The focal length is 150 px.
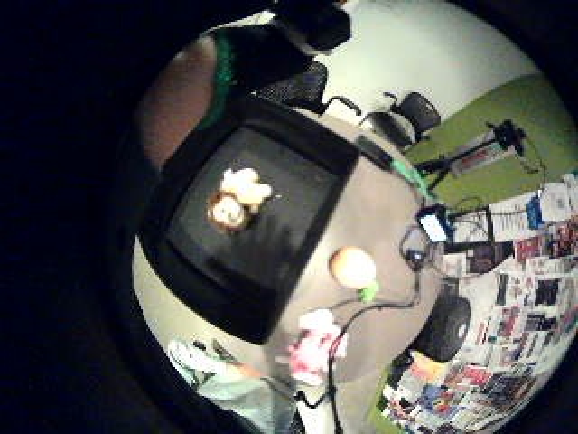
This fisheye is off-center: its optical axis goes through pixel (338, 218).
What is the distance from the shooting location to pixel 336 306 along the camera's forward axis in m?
0.329

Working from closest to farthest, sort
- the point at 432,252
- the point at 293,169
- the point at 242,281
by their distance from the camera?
the point at 242,281, the point at 293,169, the point at 432,252

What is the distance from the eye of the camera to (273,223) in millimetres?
318

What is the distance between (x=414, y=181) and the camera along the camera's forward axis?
1.706 ft

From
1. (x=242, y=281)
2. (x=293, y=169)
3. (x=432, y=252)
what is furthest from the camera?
(x=432, y=252)

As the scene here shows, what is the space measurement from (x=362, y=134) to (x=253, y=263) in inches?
20.44

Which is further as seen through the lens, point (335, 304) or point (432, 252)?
point (432, 252)

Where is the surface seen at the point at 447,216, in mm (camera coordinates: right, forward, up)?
(352, 398, 9)

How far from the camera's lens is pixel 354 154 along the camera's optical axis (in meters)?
0.302

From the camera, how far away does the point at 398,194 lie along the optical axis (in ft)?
1.637

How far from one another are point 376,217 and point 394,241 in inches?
3.87

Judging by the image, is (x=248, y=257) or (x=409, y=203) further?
(x=409, y=203)

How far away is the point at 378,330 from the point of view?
35.7 cm

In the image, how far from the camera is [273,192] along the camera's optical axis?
1.088ft

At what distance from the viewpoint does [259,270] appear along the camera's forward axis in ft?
0.927

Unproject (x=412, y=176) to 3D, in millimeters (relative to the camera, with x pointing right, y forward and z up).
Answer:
(301, 540, 173)

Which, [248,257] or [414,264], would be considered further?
[414,264]

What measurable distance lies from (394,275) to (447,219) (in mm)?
250

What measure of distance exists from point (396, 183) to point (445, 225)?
0.754 ft

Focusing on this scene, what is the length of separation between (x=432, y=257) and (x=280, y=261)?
547mm

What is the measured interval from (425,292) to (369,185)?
1.477ft

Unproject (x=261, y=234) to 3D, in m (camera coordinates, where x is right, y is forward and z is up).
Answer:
(-0.175, 0.303, -0.035)

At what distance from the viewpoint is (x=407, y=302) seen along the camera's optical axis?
41.4cm
